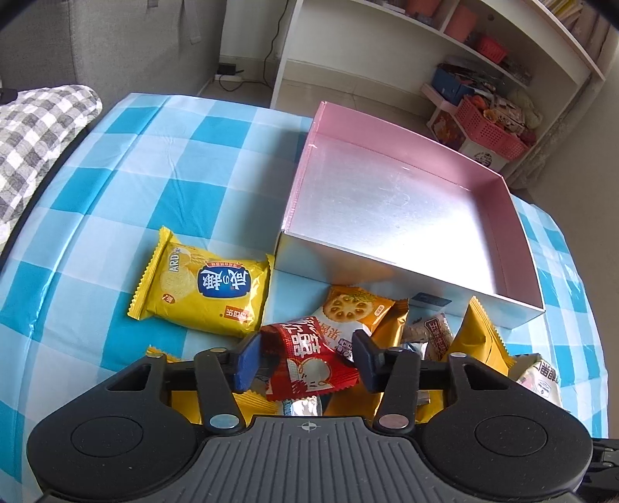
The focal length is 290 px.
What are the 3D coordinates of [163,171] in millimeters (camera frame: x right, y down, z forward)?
(-134, -89, 230)

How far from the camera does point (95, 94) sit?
231 millimetres

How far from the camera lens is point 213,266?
0.575 feet

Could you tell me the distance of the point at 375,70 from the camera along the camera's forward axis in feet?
3.283

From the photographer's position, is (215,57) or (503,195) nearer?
(503,195)

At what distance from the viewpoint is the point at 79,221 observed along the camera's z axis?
7.19 inches

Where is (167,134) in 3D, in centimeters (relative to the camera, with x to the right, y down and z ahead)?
(-15.0, -13.9, 25.3)

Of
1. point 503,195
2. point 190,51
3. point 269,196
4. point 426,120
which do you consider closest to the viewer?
point 269,196

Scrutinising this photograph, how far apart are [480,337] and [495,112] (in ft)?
3.183

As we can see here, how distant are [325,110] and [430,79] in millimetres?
1108

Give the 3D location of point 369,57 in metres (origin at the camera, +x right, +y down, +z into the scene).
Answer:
(0.244, -0.871, 0.945)

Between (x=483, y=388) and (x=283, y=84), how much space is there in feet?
3.975

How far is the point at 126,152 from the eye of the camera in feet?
0.751

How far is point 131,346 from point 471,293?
24.4cm

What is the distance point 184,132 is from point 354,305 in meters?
0.242

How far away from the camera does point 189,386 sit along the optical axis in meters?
0.088

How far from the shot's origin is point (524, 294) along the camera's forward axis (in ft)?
0.777

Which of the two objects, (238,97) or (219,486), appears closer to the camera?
(219,486)

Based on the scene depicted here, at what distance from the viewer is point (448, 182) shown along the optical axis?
13.02 inches

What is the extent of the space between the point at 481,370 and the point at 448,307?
149mm

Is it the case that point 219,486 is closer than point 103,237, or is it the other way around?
point 219,486

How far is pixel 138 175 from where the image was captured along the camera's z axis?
0.221 m

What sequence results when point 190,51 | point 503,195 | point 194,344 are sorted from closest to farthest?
1. point 194,344
2. point 503,195
3. point 190,51
